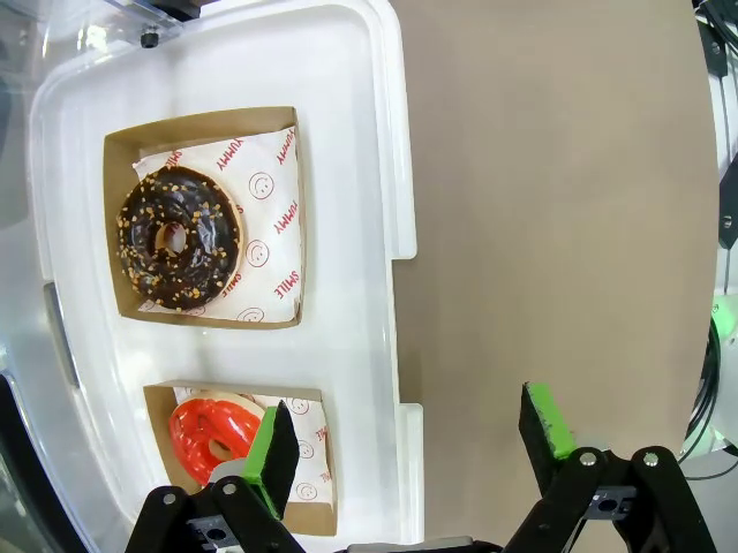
Question: Guess how far the chocolate donut at (179, 240) is from the lens.
Answer: around 0.255 m

Question: Which one is deeper in the image, the surface at (234, 402) or the surface at (494, 47)?
Answer: the surface at (234, 402)

Question: is the camera less than 0.1 m away from the surface at (113, 171)
Answer: no

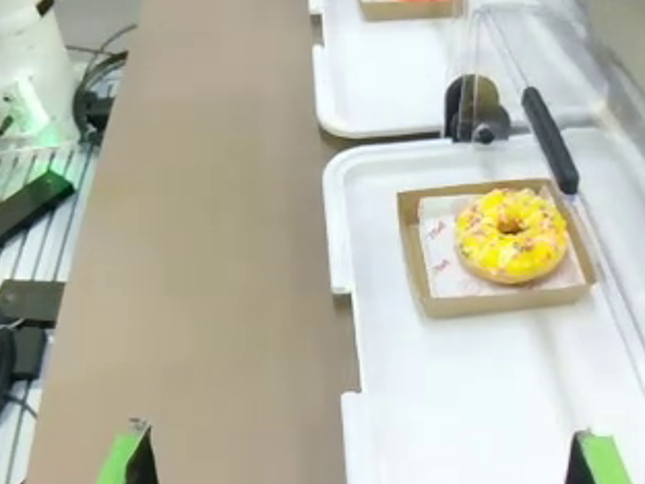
Question: Guess how far the yellow donut at (511, 232) is from the lens.
Answer: around 0.614 m

Question: Which one is deeper in the image, the surface at (151, 416) or the surface at (298, 3)?
Answer: the surface at (298, 3)

Question: is the camera less than 1 m away from the surface at (100, 365)
Answer: yes

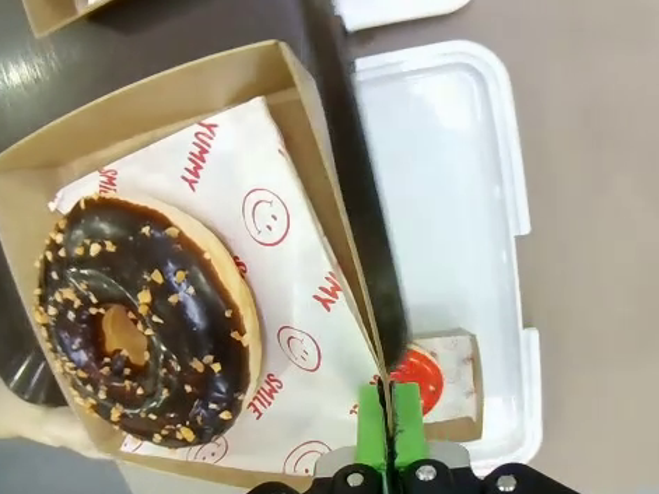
Question: Guess how far the surface at (651, 431) is from the lens.
Answer: around 0.515 m

Question: Which one is deeper in the image, the surface at (599, 378) or the surface at (603, 170)?
Answer: the surface at (599, 378)

Question: is the camera less than 0.78 m away from the surface at (579, 2)
Answer: yes

